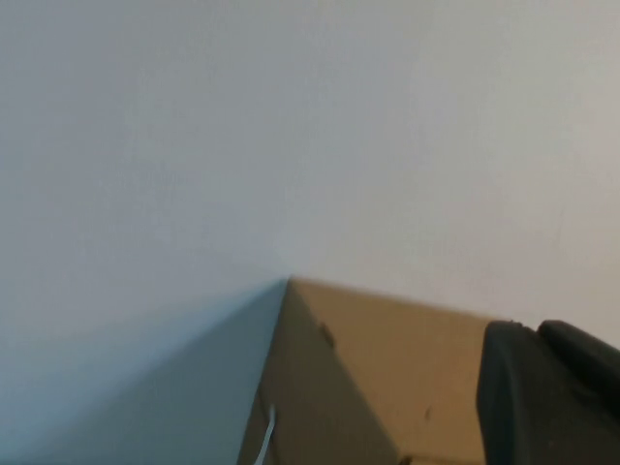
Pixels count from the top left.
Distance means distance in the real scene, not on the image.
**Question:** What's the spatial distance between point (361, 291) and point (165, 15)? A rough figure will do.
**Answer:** 265 millimetres

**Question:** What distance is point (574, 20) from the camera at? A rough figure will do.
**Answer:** 465 millimetres

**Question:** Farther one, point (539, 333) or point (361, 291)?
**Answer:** point (361, 291)

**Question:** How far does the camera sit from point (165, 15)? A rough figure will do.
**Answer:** 395 millimetres

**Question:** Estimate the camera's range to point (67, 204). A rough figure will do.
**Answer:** 421 millimetres

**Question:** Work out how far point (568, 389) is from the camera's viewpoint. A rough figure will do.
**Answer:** 88 millimetres

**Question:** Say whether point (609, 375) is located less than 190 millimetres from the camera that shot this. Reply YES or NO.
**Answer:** YES

